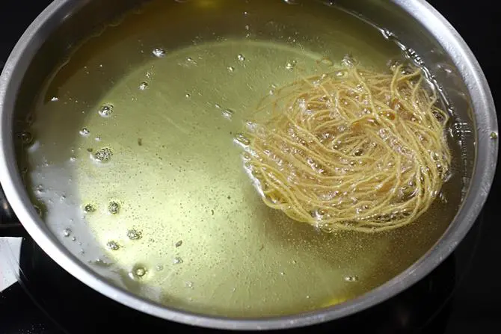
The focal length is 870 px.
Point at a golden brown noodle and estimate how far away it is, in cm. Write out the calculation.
Location: (350, 149)
Opposite edges: (245, 155), (446, 143)
Apparent size = sqrt((446 - 245)^2 + (155 - 143)^2) = 201 px
True size ≈ 11.0 cm
Distance from the camera = focal length * true size / apparent size = 870 * 11.0 / 201 = 47.6 cm
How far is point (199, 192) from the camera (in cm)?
46.0
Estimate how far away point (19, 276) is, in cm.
43.6
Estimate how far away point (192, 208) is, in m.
0.455
